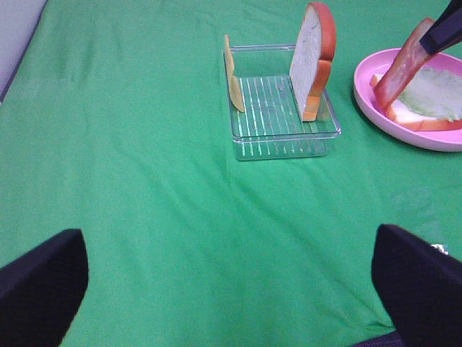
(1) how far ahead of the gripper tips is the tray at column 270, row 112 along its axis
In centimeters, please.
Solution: About 40.6 centimeters.
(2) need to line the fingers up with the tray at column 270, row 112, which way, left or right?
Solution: Right.
